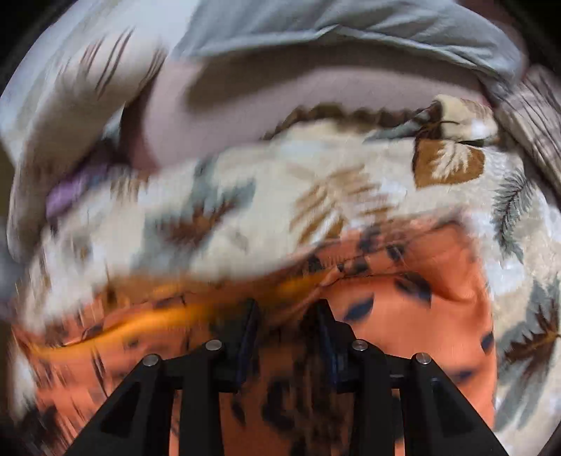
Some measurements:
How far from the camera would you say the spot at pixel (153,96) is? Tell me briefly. Its depth is about 23.9 cm.
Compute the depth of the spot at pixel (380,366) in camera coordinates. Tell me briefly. The depth is 6.3 cm.
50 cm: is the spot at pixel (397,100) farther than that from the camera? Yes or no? no
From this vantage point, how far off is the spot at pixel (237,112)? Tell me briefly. I'd say 25.9 cm.
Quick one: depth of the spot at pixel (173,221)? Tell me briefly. Looks like 22.9 cm.
